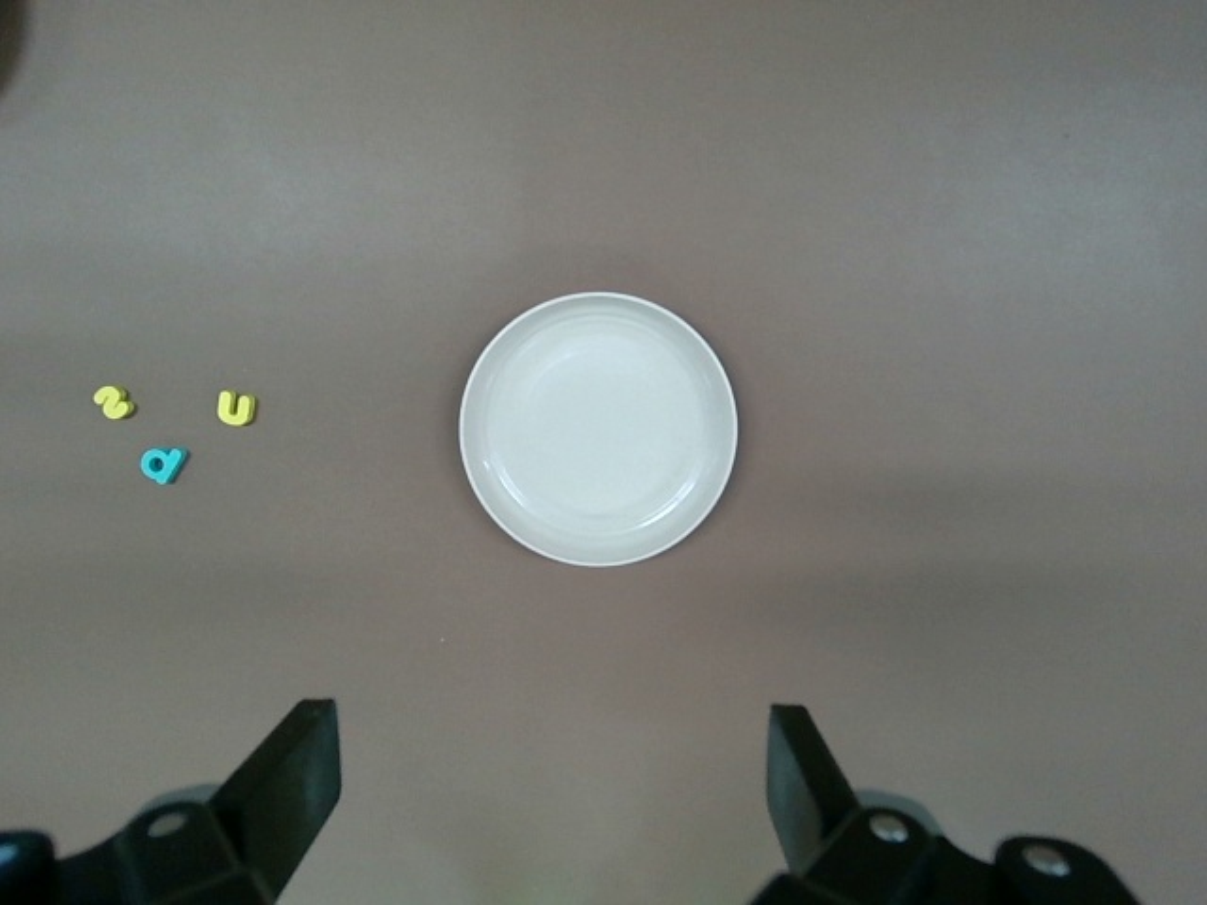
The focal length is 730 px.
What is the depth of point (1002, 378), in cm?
53.4
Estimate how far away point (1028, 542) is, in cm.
55.8
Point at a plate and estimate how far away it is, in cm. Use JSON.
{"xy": [596, 404], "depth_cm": 53.7}
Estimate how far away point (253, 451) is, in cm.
55.3
